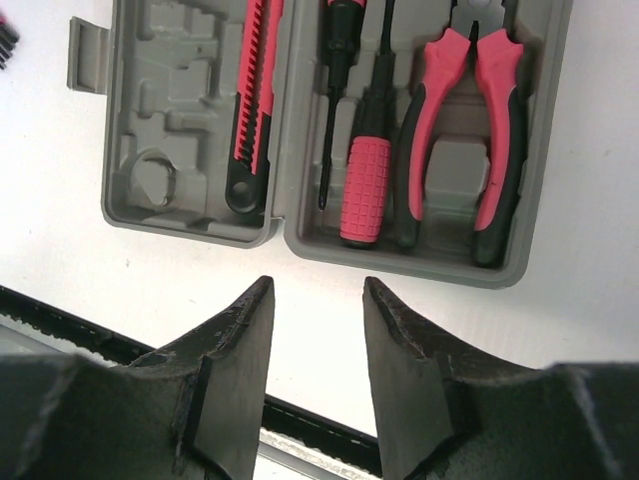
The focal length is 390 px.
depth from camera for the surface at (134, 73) 25.3 cm
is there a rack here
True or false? false
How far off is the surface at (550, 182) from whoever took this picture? 19.3 cm
